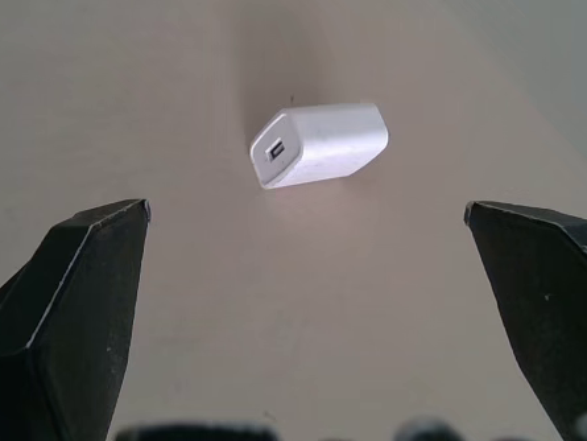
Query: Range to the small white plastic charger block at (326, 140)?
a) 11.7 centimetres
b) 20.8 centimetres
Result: b) 20.8 centimetres
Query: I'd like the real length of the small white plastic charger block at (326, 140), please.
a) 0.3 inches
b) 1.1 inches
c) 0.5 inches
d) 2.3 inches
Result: d) 2.3 inches
